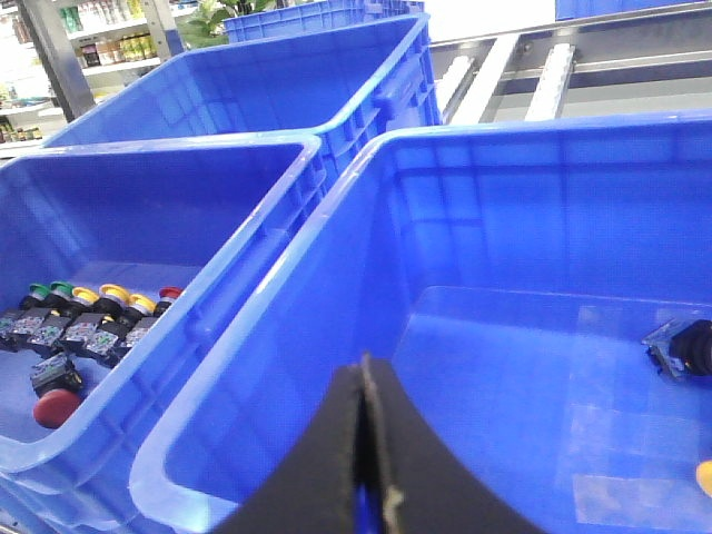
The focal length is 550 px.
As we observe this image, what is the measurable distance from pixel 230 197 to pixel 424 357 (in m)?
0.250

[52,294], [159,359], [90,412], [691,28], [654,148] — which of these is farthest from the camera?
[691,28]

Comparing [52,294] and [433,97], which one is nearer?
[52,294]

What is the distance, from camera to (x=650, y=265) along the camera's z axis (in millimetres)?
419

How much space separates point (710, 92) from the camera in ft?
2.816

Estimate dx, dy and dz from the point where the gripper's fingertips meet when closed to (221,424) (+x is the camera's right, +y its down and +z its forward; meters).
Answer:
(-0.069, 0.054, 0.160)

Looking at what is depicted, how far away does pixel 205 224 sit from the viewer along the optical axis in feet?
1.951

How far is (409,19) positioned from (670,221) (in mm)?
442

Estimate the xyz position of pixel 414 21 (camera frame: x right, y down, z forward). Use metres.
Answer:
(0.078, -0.294, 0.697)

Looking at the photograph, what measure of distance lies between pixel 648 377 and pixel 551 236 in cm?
12.2

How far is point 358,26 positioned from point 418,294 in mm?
411

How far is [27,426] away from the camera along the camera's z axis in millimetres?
514

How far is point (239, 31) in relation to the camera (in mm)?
1339

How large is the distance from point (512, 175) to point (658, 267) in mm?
131

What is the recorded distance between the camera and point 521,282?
477 mm

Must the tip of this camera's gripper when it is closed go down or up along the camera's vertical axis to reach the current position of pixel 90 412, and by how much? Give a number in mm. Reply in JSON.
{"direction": "down", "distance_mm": 48}

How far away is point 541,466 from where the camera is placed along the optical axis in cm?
36.3

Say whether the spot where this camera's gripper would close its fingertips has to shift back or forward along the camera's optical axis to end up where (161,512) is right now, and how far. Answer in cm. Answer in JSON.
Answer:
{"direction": "forward", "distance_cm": 10.1}

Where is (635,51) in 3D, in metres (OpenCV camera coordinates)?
(0.482, -0.345, 0.941)

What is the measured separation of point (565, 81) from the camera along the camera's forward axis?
87.7 cm

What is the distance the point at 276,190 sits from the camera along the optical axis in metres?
0.414

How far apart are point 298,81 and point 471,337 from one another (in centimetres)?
51.6

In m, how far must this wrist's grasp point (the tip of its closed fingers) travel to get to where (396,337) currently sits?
0.358

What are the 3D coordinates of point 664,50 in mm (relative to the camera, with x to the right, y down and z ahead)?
(521, -340, 923)

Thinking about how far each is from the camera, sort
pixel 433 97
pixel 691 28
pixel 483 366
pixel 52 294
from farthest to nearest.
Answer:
1. pixel 691 28
2. pixel 433 97
3. pixel 52 294
4. pixel 483 366

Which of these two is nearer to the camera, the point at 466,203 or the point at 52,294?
the point at 466,203
